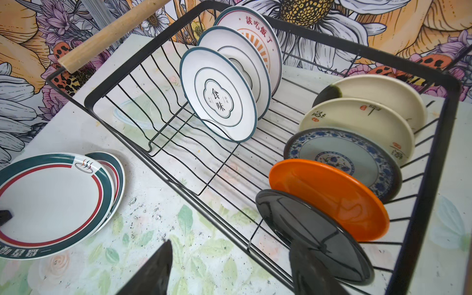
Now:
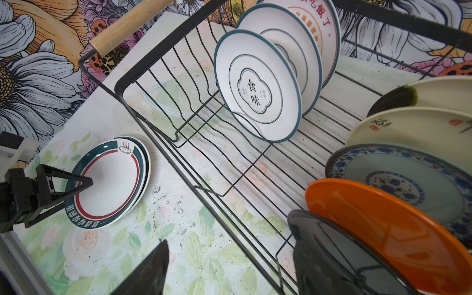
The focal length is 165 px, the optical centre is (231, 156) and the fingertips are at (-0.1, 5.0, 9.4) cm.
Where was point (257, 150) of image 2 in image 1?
[227, 151]
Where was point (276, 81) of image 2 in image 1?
[234, 88]
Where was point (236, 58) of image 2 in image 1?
[199, 71]
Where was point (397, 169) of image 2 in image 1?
[332, 148]
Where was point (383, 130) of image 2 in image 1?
[321, 121]
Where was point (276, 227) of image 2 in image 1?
[250, 216]
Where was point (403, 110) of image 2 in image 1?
[330, 102]
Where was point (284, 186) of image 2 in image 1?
[254, 180]
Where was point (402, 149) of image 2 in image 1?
[330, 131]
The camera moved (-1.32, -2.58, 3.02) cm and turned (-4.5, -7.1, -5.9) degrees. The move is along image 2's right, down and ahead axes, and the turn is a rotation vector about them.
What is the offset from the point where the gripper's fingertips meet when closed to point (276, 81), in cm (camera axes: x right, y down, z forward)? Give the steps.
Same point in image 1: (234, 88)
Lens distortion: small
Without the rotation = (234, 88) rotated by (4.5, 7.1, 5.9) degrees = (263, 73)
Parallax in x = 263 - 276 = -13 px
Pixels from centre = 263 - 231 = 32 px
Depth = (focal length × move right - pixels from centre × move ahead) / parallax = (165 × (-1.32) - 32 × 3.02) / (-13) = (-217.8 - 96.64) / (-13) = -314.44 / (-13) = 24.2 cm
Right of the camera ≈ 6.6 cm
Down from the camera ≈ -10.2 cm
Offset = (right, down, depth) - fingertips = (6.6, -10.2, 24.2) - (-0.1, 5.0, 9.4) = (6.7, -15.2, 14.8) cm
Between the fingers? no
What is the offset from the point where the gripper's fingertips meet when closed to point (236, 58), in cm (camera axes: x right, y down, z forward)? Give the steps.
Same point in image 1: (199, 71)
Lens distortion: small
Without the rotation = (199, 71) rotated by (4.5, 7.1, 5.9) degrees = (229, 53)
Parallax in x = 229 - 236 = -7 px, too small to triangulate
Estimated depth ≈ 25.9 cm
Right of the camera ≈ 0.8 cm
Down from the camera ≈ -14.4 cm
Offset = (right, down, depth) - fingertips = (0.8, -14.4, 25.9) - (-0.1, 5.0, 9.4) = (0.9, -19.4, 16.5) cm
Between the fingers? no
